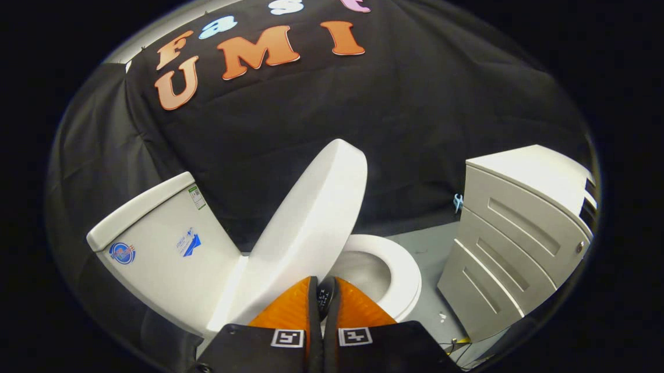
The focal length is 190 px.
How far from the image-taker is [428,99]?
3.176ft

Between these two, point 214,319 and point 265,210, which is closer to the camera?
point 214,319

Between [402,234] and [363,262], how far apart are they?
1.011m

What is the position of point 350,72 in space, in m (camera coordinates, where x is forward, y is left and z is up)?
(0.878, -0.116, 0.755)

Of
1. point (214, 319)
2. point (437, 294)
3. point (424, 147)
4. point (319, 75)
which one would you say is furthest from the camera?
point (424, 147)

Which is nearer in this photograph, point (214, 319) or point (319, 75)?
point (214, 319)

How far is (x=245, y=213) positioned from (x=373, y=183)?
931 mm

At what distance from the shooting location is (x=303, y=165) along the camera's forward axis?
3.646ft

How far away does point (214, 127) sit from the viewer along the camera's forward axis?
3.065 feet

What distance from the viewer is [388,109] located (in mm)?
995

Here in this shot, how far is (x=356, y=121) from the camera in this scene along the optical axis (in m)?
1.018

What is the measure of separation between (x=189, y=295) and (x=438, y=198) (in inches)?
62.40

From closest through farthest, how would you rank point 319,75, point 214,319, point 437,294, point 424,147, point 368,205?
point 214,319 → point 437,294 → point 319,75 → point 424,147 → point 368,205

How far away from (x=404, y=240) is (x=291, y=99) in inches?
52.08

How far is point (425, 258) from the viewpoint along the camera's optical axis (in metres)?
1.026

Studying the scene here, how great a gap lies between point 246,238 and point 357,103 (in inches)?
54.71

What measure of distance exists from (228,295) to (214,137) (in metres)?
1.022

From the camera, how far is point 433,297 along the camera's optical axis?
612 mm

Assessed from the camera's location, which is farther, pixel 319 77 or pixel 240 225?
pixel 240 225

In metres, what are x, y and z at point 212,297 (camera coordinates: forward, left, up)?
(0.336, 0.317, -0.337)

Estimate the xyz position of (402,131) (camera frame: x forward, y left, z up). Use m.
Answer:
(1.062, -0.441, 0.398)

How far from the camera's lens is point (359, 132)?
104.9 cm

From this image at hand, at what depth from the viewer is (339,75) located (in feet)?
2.896
